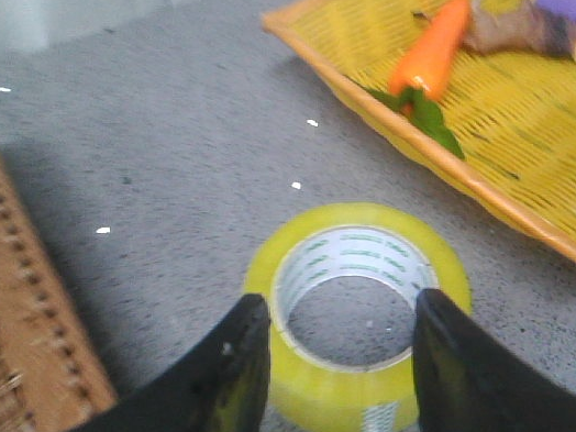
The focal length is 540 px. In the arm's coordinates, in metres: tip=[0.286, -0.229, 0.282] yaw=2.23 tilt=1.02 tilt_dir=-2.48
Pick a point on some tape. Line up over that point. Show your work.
Tape: at (335, 401)
Spot straight below the gripper: below the image
Offset right in the image ≈ 0.003 m
Offset up in the image ≈ 0.030 m
Image right, in the arm's axes = (cos(yaw), sin(yaw)) = (cos(2.23), sin(2.23)) = (-0.612, 0.790)
Image up, in the arm's axes = (-sin(yaw), cos(yaw)) = (-0.790, -0.612)
Move = offset right × image right + offset up × image up = 0.003 × (-0.612, 0.790) + 0.030 × (-0.790, -0.612) = (-0.026, -0.016) m
Target = tip + move = (0.286, -0.229) + (-0.026, -0.016) = (0.260, -0.245) m
Distance to move = √((-0.026)² + (-0.016)²) = 0.031 m
Lined up before moving (within 0.02 m)? 0.031 ≥ 0.02, so no
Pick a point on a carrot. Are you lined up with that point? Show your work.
Carrot: at (423, 68)
Spot straight below the gripper: below the image
Offset right in the image ≈ 0.061 m
Offset up in the image ≈ 0.265 m
Image right, in the arm's axes = (cos(yaw), sin(yaw)) = (cos(2.23), sin(2.23)) = (-0.612, 0.790)
Image up, in the arm's axes = (-sin(yaw), cos(yaw)) = (-0.790, -0.612)
Move = offset right × image right + offset up × image up = 0.061 × (-0.612, 0.790) + 0.265 × (-0.790, -0.612) = (-0.247, -0.114) m
Target = tip + move = (0.286, -0.229) + (-0.247, -0.114) = (0.039, -0.343) m
Distance to move = √((-0.247)² + (-0.114)²) = 0.272 m
Lined up (within 0.02 m)? 0.272 ≥ 0.02, so no
